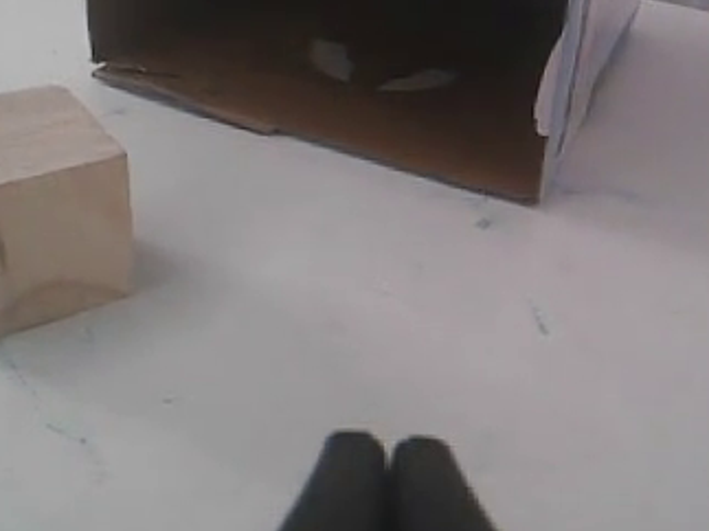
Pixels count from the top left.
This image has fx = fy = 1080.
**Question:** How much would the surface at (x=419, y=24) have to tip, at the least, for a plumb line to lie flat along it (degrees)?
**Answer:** 89

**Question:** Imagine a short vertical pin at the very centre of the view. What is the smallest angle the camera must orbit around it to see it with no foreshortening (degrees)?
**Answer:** 36

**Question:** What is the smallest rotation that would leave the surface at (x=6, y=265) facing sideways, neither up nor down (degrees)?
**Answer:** 0

